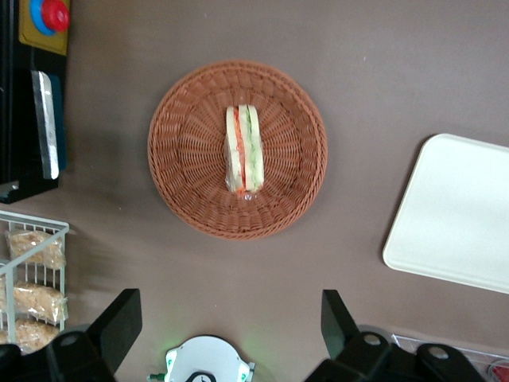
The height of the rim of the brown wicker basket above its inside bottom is 4.5cm.
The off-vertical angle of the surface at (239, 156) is 60 degrees.
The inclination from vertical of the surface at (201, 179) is 88 degrees.
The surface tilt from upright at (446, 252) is 89 degrees.
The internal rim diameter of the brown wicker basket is 27.5cm.
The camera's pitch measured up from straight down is 16 degrees.
